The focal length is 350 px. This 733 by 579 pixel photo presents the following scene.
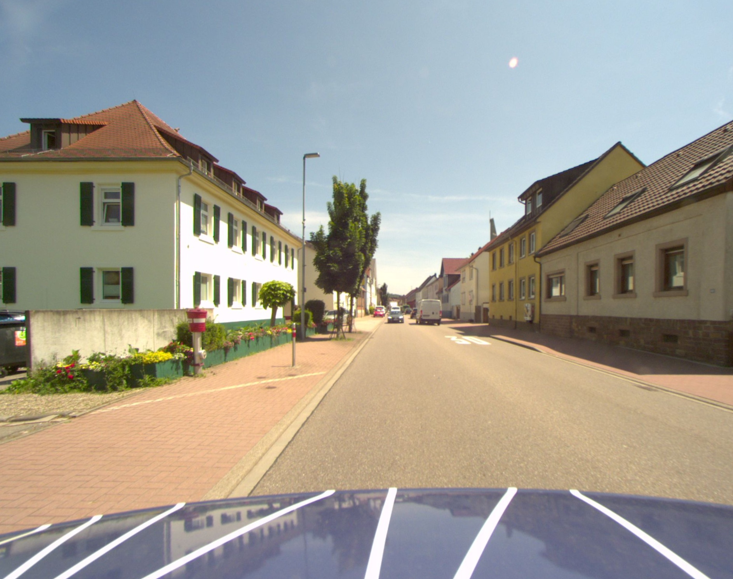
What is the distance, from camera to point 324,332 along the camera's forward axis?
21039 mm

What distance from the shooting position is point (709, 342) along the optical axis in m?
8.77

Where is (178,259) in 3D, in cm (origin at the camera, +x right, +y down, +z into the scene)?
(-795, -124, 1598)

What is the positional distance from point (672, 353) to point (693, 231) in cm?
364

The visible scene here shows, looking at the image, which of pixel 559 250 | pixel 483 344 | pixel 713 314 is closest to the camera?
pixel 713 314

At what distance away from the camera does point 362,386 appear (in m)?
7.41

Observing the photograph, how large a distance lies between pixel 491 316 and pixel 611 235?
58.8 feet

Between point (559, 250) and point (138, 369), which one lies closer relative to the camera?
point (138, 369)

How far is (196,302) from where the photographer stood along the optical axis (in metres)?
17.1

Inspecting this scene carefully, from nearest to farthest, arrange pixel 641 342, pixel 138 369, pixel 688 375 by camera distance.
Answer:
pixel 138 369 < pixel 688 375 < pixel 641 342

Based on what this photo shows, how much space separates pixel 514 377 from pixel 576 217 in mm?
15813

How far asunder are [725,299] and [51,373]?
51.4 feet

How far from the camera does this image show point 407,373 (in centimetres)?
881

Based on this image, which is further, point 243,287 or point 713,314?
point 243,287

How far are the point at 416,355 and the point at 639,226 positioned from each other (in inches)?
350

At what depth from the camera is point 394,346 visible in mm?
14887

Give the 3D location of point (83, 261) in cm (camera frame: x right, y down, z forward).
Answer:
(-1192, -111, 1613)

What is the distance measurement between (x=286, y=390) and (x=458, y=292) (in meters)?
48.1

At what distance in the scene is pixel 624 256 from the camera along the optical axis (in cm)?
1247

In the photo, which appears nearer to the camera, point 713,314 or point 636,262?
point 713,314

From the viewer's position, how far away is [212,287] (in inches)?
737

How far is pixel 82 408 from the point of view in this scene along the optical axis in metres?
6.09

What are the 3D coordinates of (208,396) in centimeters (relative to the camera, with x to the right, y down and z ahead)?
(-282, 196, 654)
